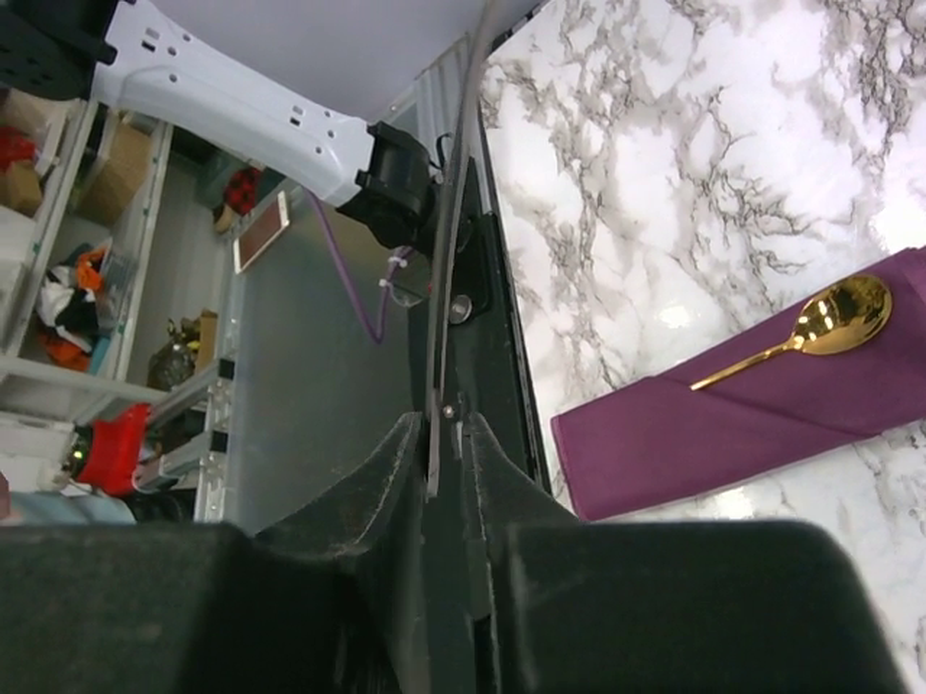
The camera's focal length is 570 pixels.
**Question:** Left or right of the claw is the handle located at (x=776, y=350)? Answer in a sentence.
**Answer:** That's right.

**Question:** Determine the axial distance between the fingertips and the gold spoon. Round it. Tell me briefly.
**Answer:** 13 centimetres along the approach axis.

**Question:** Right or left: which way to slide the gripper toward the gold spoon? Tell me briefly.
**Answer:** right

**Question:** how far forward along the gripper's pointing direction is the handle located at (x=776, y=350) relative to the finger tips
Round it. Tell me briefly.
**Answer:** About 14 centimetres.

